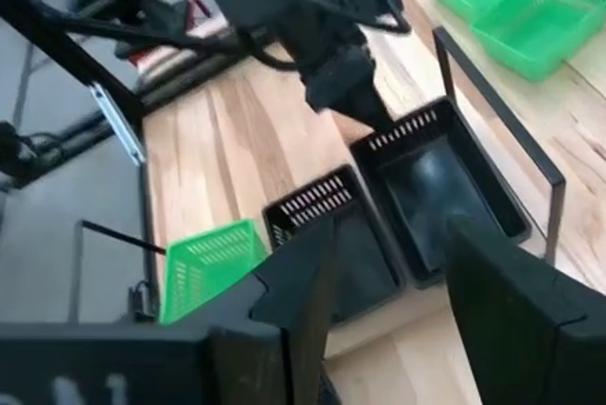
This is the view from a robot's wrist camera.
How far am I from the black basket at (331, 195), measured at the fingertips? 43.0 cm.
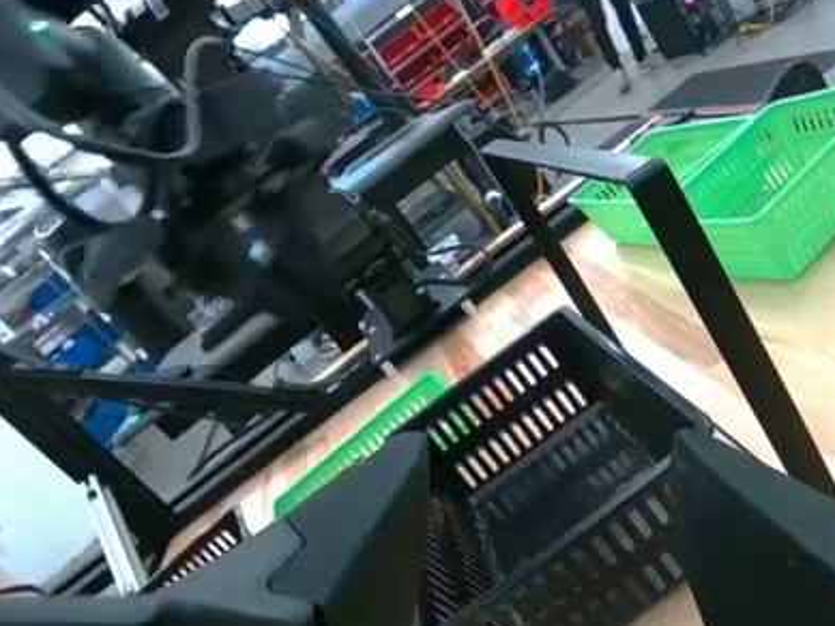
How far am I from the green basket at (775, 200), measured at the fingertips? 37.0 cm.
